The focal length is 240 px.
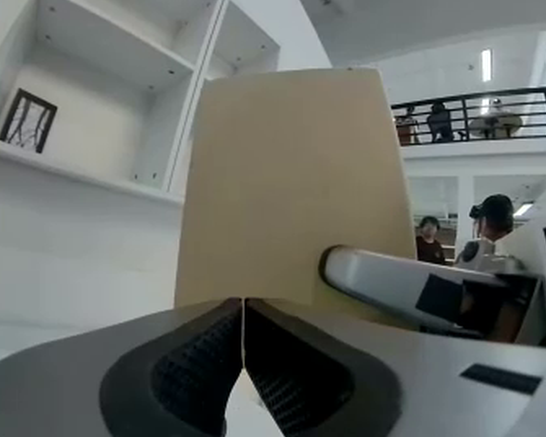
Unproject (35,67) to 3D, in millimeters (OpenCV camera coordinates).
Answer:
(-604, -366, 379)

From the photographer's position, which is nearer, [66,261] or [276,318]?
[276,318]

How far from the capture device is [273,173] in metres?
0.166

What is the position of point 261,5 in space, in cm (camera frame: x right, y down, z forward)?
(-3.0, -112.0, 101.3)

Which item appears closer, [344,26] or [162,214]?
[162,214]

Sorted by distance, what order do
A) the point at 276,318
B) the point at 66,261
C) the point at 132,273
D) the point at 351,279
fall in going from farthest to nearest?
the point at 132,273
the point at 66,261
the point at 351,279
the point at 276,318

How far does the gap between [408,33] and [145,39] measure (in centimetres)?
510.5

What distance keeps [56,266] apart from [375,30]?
551.0cm

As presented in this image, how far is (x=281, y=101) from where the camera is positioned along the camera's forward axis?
0.572 feet

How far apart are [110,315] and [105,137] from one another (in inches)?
20.71

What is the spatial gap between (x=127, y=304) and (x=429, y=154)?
4066mm

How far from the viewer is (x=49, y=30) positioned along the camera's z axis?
328 mm

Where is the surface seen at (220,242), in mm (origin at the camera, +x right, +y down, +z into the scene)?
(-34, 16, 159)

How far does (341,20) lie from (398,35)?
1178 mm

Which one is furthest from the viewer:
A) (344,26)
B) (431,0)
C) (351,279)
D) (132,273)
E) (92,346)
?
(344,26)

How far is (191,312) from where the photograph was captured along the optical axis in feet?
0.318

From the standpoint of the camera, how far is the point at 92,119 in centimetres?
52.8

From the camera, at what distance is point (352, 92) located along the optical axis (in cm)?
17.2

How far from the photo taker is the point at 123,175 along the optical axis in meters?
0.625

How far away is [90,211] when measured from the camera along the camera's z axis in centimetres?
56.3

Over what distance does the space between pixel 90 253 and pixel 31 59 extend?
0.553m

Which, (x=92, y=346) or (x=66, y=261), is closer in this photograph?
(x=92, y=346)

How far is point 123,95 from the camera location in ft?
1.907
